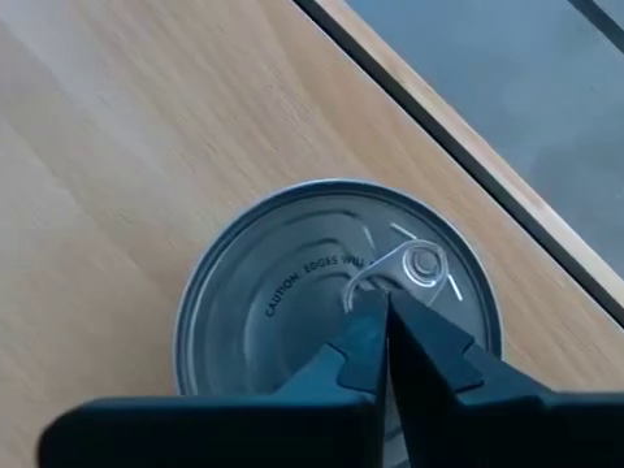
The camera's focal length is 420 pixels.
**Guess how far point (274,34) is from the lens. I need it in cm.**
16.3

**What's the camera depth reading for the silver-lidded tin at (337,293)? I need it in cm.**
11.6

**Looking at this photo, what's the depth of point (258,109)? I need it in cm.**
15.6

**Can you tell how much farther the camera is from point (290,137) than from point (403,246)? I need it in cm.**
3.8

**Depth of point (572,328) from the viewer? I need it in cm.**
14.7

